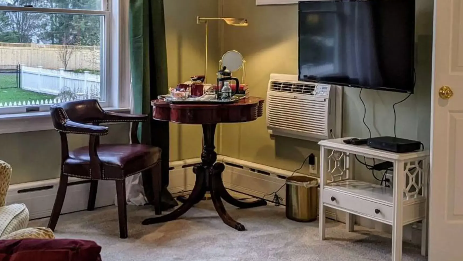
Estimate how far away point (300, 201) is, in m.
4.043
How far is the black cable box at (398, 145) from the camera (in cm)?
340.2
